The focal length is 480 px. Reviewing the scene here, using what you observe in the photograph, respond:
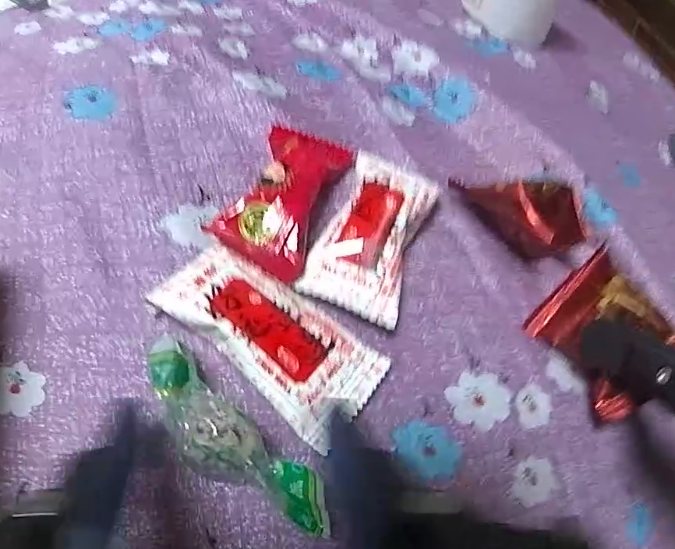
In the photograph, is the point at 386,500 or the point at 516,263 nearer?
the point at 386,500

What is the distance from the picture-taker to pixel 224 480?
0.124 meters

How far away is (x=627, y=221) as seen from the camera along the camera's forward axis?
25.6 centimetres

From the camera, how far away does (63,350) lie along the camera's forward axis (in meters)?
0.130

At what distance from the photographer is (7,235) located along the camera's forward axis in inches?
5.76

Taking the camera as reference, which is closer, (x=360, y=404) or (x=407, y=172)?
(x=360, y=404)

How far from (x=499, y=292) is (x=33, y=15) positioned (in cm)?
32.1

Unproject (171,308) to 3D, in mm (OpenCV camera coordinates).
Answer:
(-50, 10, 138)

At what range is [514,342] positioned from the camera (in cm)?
18.0

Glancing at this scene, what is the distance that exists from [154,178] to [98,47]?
0.116 meters

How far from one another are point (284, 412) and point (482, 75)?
266mm

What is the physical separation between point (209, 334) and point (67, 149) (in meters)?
0.109

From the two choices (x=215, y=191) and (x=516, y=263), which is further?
(x=516, y=263)

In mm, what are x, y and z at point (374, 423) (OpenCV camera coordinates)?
(13, 46, 147)

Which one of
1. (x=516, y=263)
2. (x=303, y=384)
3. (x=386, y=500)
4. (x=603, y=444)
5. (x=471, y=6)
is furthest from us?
(x=471, y=6)

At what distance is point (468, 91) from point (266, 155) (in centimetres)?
12.4

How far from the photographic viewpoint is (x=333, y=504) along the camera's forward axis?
128 mm

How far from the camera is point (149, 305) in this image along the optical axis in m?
0.145

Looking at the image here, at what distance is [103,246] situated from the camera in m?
0.155

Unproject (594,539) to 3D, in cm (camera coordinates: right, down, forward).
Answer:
(10.3, 9.5, 14.2)

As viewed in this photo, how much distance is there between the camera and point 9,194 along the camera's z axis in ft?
0.512

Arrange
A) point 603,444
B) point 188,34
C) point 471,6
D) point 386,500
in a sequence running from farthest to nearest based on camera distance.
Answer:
point 471,6
point 188,34
point 603,444
point 386,500

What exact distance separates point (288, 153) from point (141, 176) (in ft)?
0.195
